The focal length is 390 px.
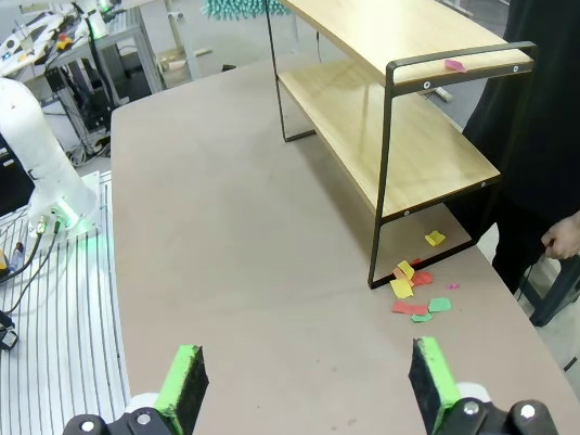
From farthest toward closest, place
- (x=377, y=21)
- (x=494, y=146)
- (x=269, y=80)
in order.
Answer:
(x=269, y=80) → (x=494, y=146) → (x=377, y=21)

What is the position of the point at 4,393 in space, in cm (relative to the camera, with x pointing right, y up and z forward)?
(-63.0, -38.2, 63.5)

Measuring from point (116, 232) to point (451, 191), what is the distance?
60.0 centimetres

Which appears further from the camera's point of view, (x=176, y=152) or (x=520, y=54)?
(x=176, y=152)

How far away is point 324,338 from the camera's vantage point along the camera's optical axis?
1.764 ft

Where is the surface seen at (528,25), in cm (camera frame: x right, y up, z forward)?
(39.5, 32.1, 50.8)

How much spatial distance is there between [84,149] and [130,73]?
2.375ft

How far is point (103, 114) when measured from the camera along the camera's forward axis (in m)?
2.244

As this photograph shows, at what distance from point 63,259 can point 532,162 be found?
1.066 m

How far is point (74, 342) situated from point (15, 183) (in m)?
1.789

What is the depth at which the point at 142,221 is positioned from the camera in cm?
72.5

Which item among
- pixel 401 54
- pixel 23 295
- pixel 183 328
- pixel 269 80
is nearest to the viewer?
pixel 401 54

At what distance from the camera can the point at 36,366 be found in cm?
67.9

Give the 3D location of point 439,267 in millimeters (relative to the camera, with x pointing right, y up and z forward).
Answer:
(240, -78, 592)

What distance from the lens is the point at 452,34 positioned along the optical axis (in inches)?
15.84

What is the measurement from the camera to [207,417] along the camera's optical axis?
476 millimetres

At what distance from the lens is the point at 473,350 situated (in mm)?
494

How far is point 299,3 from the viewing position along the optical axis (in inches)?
19.45

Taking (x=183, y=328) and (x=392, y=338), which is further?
(x=183, y=328)

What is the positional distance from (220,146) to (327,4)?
44.1 centimetres

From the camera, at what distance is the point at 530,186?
2.100 feet

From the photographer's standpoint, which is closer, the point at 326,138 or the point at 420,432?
the point at 420,432

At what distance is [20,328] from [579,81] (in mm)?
1221
